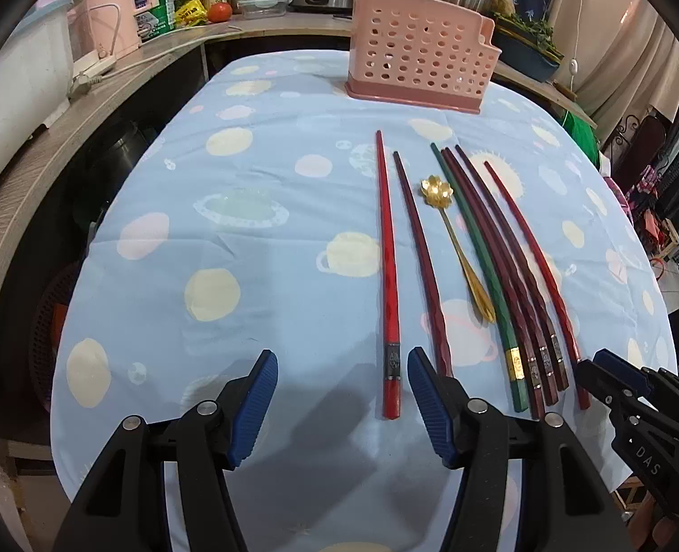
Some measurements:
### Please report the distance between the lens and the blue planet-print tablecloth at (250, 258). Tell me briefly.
Estimated at 163 mm.

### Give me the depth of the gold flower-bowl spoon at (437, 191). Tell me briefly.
195 mm.

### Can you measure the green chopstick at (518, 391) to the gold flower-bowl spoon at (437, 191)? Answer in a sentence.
I'd say 152 mm.

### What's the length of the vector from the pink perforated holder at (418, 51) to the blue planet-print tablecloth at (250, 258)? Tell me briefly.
Just about 284 mm.

